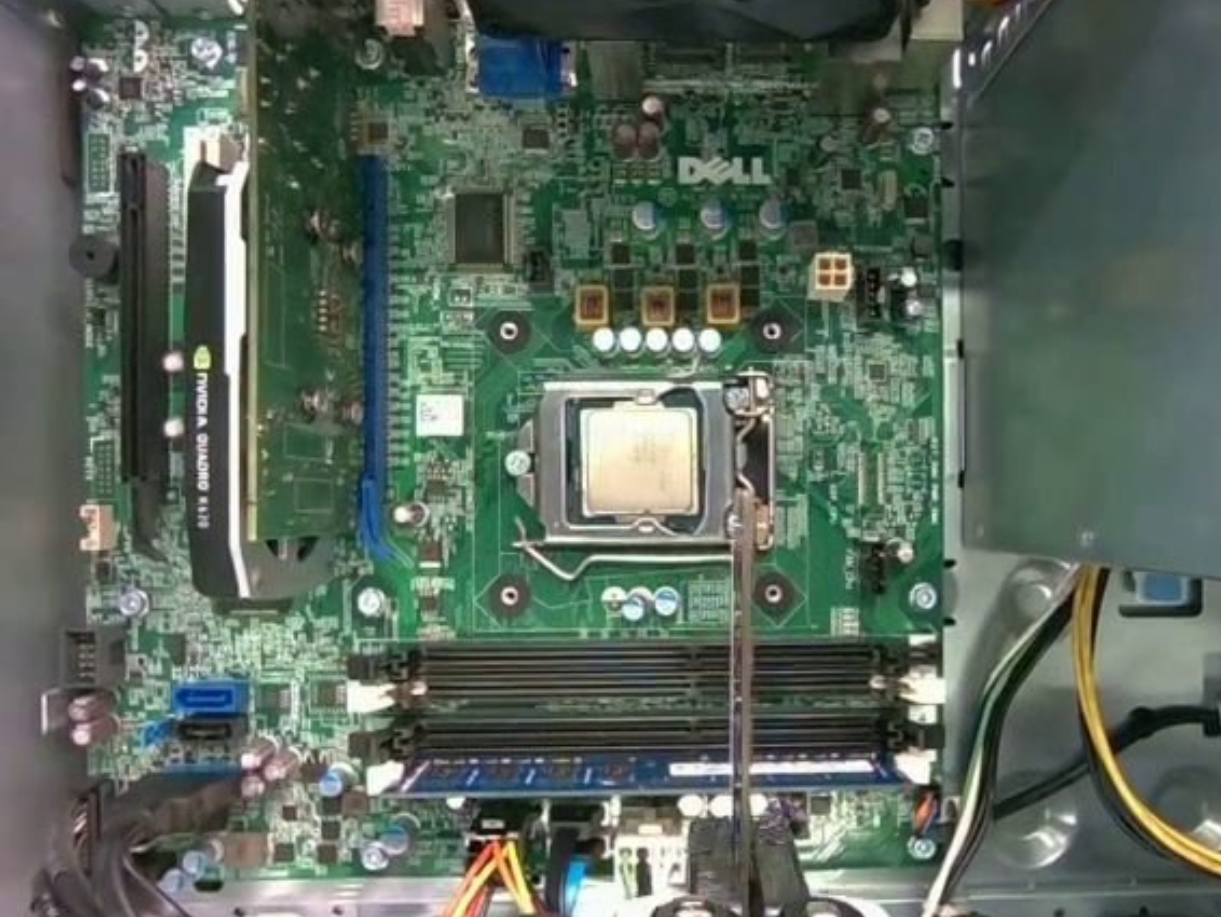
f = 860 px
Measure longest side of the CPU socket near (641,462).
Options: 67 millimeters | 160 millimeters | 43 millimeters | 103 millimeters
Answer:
67 millimeters
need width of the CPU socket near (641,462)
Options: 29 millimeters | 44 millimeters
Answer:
44 millimeters
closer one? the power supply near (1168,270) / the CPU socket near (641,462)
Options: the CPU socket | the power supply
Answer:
the power supply
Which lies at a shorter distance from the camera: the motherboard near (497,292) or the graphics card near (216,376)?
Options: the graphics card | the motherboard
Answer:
the graphics card
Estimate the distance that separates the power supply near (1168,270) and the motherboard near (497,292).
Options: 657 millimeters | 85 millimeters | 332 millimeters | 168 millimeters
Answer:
168 millimeters
